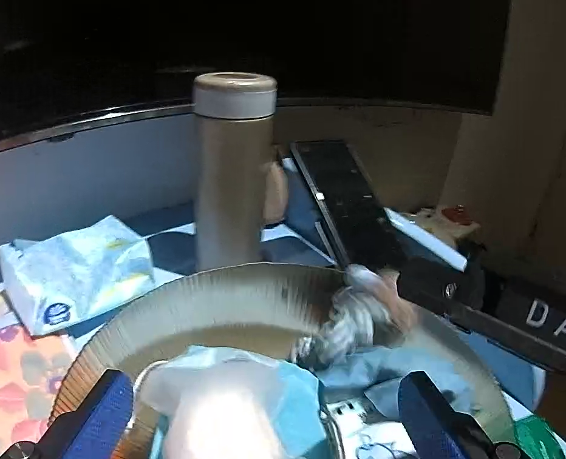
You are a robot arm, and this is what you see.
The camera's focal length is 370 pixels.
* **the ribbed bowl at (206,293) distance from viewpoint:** 11 inches
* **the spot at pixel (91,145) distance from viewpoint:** 15 inches
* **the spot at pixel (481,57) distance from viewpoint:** 26 inches
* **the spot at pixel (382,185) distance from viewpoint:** 32 inches
